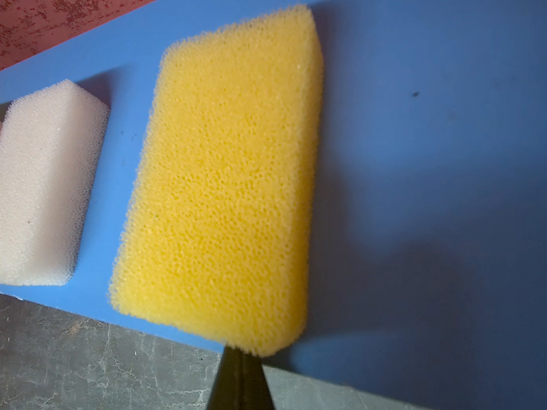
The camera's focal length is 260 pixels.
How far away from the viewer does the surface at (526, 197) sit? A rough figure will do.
about 9 centimeters
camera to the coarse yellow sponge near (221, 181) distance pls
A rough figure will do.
about 9 centimeters
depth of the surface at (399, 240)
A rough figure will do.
about 10 centimeters
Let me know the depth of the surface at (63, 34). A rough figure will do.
about 35 centimeters
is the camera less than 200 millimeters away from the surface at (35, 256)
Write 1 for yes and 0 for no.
1
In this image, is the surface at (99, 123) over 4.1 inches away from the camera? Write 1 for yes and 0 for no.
1
